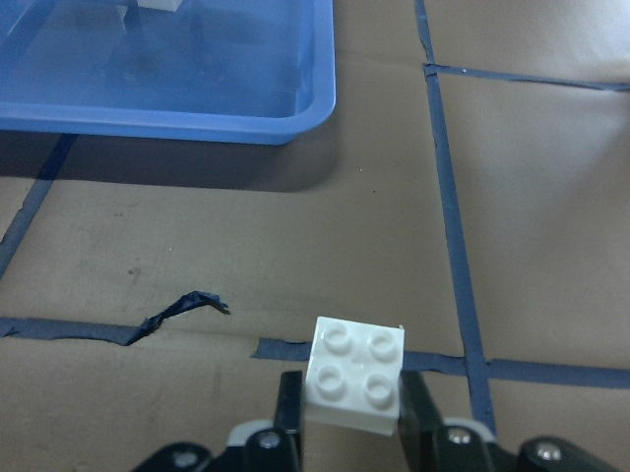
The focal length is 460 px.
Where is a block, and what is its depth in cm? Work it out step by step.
Location: (355, 364)
Endpoints: (348, 427), (362, 322)
Size in pixels = √((362 − 348)² + (427 − 322)²) = 106 px
Physical size ≈ 3.5 cm
Distance = focal length × physical size ÷ size in pixels = 460 × 3.5 ÷ 106 = 15.2 cm
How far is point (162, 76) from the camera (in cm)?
32.9
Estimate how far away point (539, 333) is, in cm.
23.2
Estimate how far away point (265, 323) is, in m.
0.224
